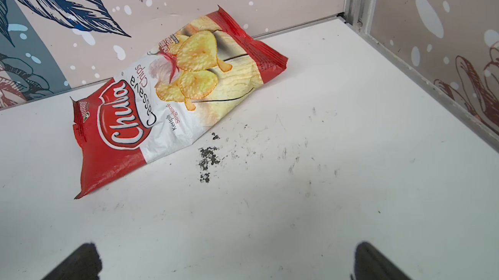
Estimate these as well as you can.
Are my fingertips within 0.5 m of the chips bag near [159, 104]? True or false?
Answer:
True
